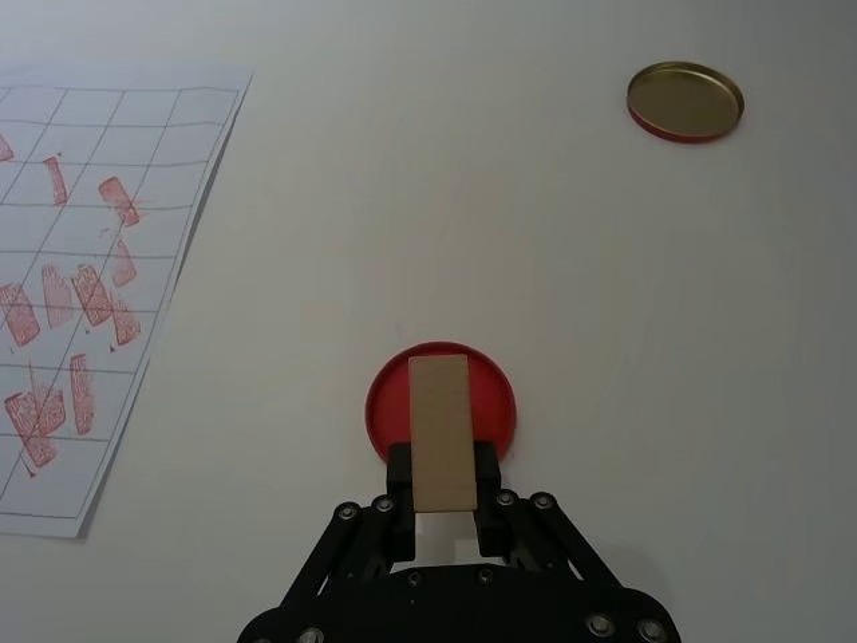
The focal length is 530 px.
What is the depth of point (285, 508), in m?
0.21
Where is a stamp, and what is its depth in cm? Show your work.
Location: (441, 433)
Edges: (438, 355), (445, 512)
Apparent span = sqrt((445 - 438)^2 + (512 - 355)^2) = 157 px
Physical span ≈ 4.6 cm
Depth = focal length * physical span / apparent span = 530 * 4.6 / 157 = 15.5 cm
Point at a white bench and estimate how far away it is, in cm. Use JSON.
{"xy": [536, 240], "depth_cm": 26.3}
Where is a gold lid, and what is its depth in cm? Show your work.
Location: (684, 101)
Edges: (626, 102), (743, 102)
Apparent span = 743 - 626 = 117 px
Physical span ≈ 6.5 cm
Depth = focal length * physical span / apparent span = 530 * 6.5 / 117 = 29.4 cm
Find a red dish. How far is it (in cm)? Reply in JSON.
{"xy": [387, 403], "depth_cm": 22.1}
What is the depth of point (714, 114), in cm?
28.9
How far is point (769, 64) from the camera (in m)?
0.31
